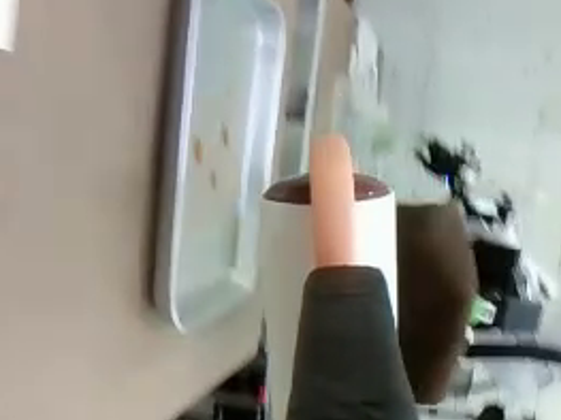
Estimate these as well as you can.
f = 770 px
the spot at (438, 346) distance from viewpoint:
0.61m
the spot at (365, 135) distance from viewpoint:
2.42m
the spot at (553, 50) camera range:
3.51m
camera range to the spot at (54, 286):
0.55m
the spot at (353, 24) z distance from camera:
2.33m
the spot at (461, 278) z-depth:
0.60m
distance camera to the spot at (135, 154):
0.65m
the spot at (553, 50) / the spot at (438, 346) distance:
3.26m
